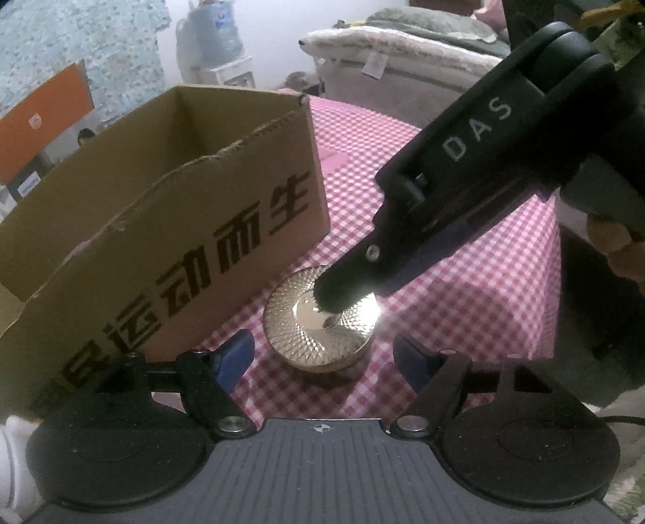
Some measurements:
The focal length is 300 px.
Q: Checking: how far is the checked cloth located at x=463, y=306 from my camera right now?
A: about 17.7 cm
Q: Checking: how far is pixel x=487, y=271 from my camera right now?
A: about 19.0 cm
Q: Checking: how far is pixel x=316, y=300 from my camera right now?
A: about 13.2 cm
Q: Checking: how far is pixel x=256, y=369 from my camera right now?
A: about 17.1 cm
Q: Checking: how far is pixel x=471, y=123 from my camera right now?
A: about 6.2 cm
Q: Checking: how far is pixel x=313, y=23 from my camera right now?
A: about 162.5 cm
